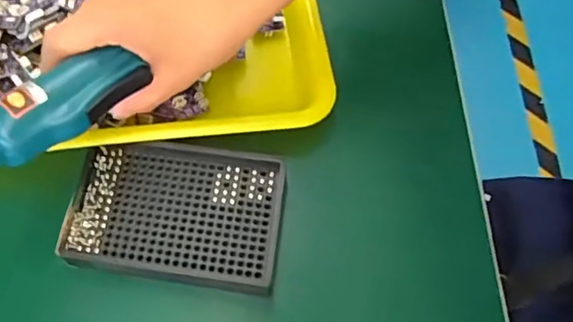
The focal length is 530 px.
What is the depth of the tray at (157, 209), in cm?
35.7
